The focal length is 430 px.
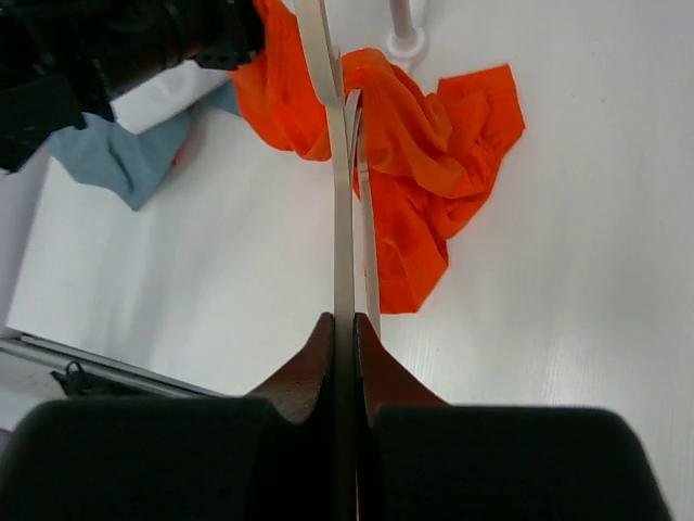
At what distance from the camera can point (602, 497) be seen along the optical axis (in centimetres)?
3.0

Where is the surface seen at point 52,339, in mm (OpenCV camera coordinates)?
(-524, 133, 733)

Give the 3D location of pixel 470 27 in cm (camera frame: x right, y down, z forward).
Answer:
(16.2, -32.2, 57.4)

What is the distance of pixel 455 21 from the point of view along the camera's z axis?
1.907 feet

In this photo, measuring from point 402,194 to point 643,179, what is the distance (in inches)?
10.99

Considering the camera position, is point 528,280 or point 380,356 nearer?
point 380,356

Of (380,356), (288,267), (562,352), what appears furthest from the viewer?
(288,267)

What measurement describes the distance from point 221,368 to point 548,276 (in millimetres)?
465

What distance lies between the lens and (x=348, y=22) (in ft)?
2.077

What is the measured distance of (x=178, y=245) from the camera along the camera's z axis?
0.675 m

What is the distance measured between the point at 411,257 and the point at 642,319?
26.8 cm

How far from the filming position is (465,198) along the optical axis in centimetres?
51.9

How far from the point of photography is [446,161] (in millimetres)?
493

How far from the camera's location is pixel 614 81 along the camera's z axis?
51.0cm

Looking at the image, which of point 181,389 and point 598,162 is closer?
point 598,162

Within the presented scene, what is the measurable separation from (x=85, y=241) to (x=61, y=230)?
2.56 inches

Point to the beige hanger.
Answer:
(345, 216)

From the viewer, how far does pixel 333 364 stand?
0.325 feet
